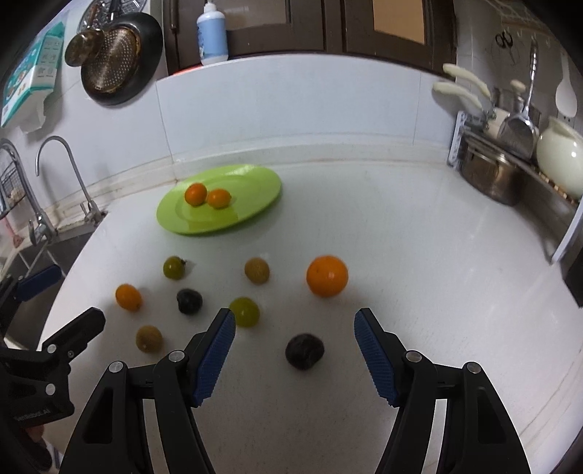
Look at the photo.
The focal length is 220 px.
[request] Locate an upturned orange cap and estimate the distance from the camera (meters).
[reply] not in view
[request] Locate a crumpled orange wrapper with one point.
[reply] no crumpled orange wrapper in view
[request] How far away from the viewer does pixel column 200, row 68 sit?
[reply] 0.31m
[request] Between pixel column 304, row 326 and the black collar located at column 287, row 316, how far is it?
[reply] not in view
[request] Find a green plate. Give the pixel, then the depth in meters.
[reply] column 254, row 182, 0.39m
